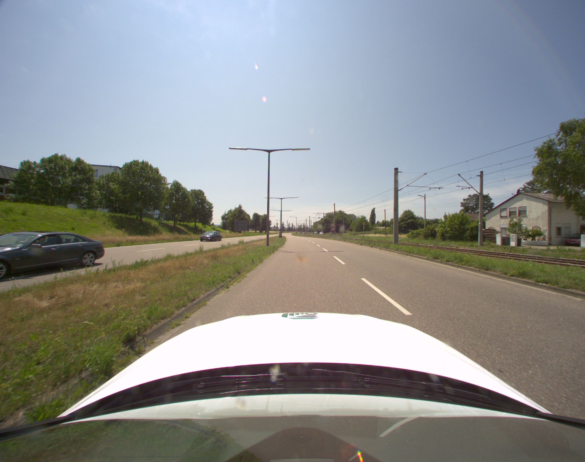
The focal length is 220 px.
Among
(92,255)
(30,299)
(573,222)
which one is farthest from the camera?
(573,222)

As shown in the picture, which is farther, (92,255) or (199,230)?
(199,230)

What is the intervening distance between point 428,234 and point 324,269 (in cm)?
3603

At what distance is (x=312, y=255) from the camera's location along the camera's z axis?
13.4 m

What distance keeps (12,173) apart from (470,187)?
61391 millimetres

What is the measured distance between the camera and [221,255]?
1119 centimetres

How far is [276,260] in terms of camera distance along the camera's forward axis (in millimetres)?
11335

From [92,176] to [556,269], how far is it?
51.9m

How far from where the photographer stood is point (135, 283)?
16.6 feet

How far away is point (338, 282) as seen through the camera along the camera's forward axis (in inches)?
246

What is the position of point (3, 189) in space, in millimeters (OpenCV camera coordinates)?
(-43205, -5832, 32286)

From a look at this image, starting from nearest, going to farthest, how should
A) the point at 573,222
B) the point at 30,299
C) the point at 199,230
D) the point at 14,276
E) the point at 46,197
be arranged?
the point at 30,299, the point at 14,276, the point at 573,222, the point at 46,197, the point at 199,230

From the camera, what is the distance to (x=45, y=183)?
3021 centimetres

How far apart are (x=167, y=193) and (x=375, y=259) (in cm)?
4733

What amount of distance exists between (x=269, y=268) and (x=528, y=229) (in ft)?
117

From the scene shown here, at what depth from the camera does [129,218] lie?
36.2 m

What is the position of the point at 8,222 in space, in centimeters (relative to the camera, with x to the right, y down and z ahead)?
(-2554, -68, 1941)

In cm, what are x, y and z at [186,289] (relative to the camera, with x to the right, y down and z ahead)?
(-245, 131, 488)

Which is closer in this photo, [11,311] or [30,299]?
[11,311]

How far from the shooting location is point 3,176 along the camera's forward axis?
32.4 meters

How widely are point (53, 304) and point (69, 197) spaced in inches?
1589

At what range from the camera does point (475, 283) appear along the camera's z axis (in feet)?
19.4

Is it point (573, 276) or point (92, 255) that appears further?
point (92, 255)
